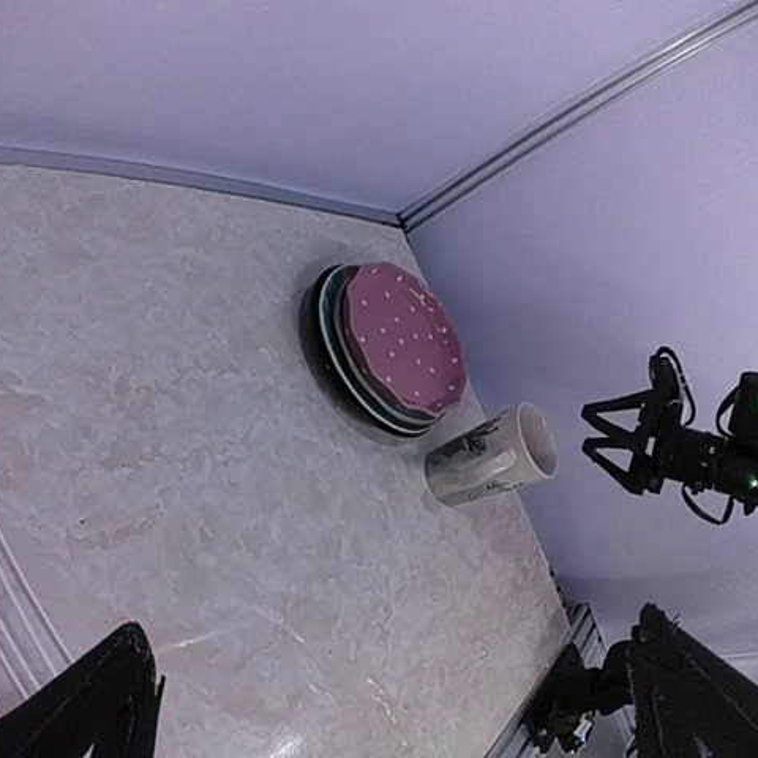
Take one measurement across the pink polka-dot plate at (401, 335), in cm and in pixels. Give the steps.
True size ≈ 19.0 cm
Edge pixels: (357, 271), (448, 408)
Size in pixels = √((448 − 357)² + (408 − 271)²) = 164 px
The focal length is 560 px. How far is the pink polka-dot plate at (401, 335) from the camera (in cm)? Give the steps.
Depth = focal length × true size / size in pixels = 560 × 19.0 / 164 = 64.9 cm
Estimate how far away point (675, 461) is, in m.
0.498
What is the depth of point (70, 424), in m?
0.357
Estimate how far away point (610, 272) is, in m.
0.792
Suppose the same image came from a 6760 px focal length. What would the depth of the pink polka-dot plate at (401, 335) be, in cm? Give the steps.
Depth = focal length × true size / size in pixels = 6760 × 19.0 / 164 = 783.2 cm
